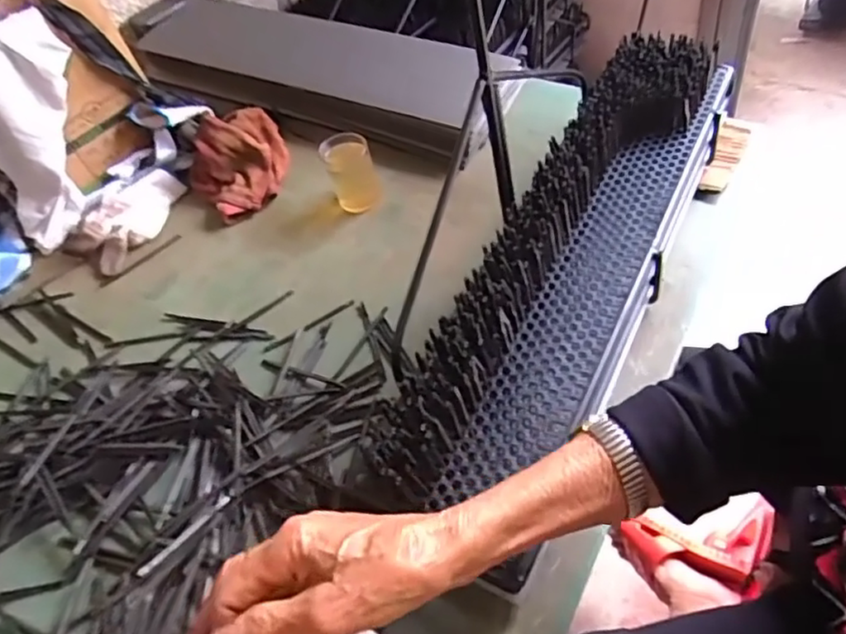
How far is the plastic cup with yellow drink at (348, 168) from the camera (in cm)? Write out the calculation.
Endpoints: (337, 133), (364, 212)
Physical span ≈ 10.1 cm
Span in the image = √((364 − 337)² + (212 − 133)²) = 83 px
Focal length ≈ 630 px
Distance from the camera = focal length × physical span / span in the image = 630 × 10.1 / 83 = 76.7 cm
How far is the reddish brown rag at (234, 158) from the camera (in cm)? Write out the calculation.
Endpoints: (238, 108), (238, 221)
Physical span ≈ 14.7 cm
Span in the image = 221 − 108 = 113 px
Distance from the camera = focal length × physical span / span in the image = 630 × 14.7 / 113 = 82.0 cm
